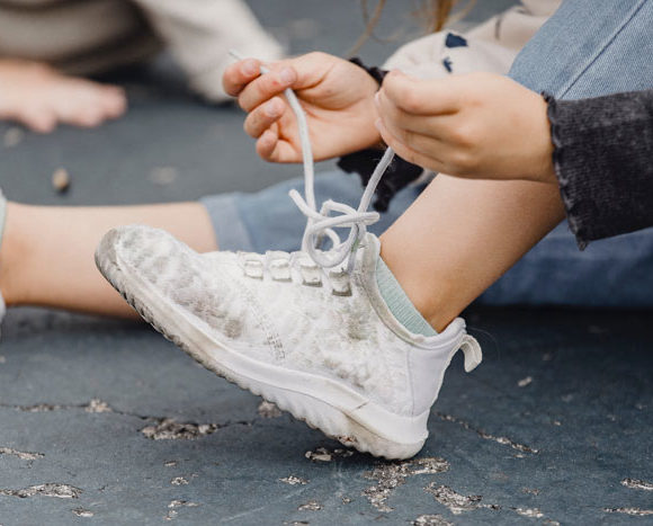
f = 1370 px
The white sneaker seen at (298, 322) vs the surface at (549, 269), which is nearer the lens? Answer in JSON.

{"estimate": "white sneaker seen at (298, 322)"}

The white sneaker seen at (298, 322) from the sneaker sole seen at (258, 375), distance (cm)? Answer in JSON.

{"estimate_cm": 3.9}

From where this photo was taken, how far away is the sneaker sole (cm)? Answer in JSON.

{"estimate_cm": 78.8}

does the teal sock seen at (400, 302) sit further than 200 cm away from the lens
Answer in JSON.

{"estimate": false}

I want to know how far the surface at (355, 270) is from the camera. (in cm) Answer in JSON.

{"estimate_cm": 80.7}

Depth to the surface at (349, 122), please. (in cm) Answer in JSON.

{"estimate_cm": 92.6}

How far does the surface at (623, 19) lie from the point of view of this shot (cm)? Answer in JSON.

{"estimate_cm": 77.1}

